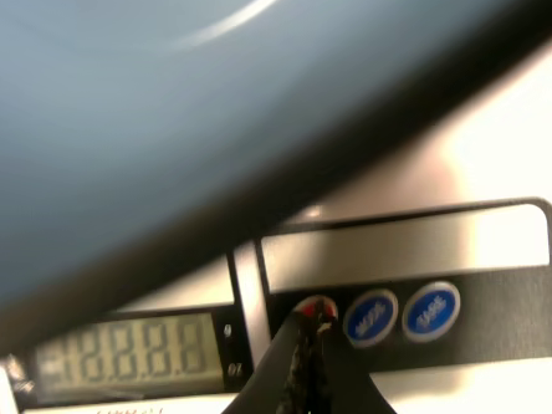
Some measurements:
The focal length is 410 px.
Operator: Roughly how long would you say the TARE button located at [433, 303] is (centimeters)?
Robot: The object referred to as the TARE button located at [433, 303] is roughly 1.6 centimeters long.
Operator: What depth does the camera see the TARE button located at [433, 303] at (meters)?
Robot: Relative to the camera, the TARE button located at [433, 303] sits at a depth of 0.093 meters.
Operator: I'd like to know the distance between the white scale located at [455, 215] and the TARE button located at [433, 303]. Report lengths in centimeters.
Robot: Taking depth into account, the white scale located at [455, 215] and the TARE button located at [433, 303] are 2.1 centimeters apart.
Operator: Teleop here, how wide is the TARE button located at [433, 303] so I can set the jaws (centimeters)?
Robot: The estimated width of the TARE button located at [433, 303] is 1.1 centimeters.
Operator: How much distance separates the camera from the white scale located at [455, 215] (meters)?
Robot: From the lens, the white scale located at [455, 215] is about 0.091 meters away.
